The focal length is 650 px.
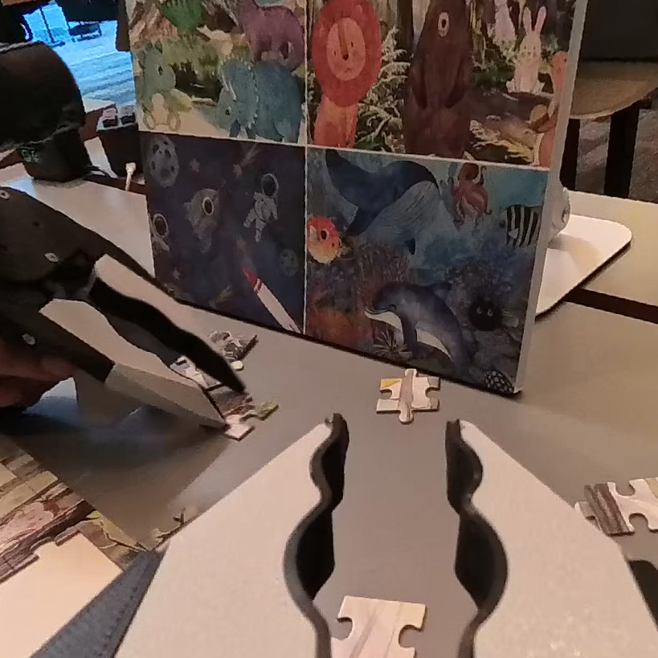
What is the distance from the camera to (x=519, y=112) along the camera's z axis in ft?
1.051

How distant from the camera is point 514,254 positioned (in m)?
0.331

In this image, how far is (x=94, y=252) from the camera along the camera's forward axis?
15.25 inches

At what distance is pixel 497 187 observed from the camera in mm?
333

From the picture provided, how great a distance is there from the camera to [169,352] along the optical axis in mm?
396

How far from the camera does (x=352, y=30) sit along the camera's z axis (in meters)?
0.377

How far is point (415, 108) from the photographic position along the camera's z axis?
0.358 metres
